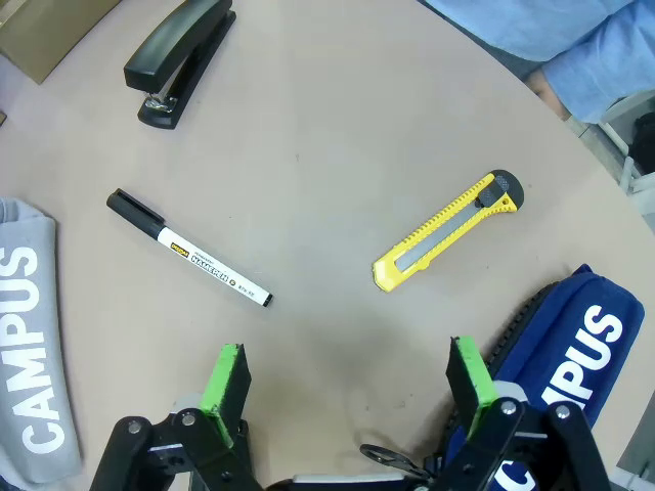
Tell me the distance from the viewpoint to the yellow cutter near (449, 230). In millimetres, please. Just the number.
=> 267
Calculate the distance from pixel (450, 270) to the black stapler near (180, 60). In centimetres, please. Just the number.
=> 24.6
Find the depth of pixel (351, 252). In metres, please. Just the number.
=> 0.256
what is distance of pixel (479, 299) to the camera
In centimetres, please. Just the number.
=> 26.4
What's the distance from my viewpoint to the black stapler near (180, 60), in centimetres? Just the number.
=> 21.5
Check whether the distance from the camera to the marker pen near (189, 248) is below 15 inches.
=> Yes.
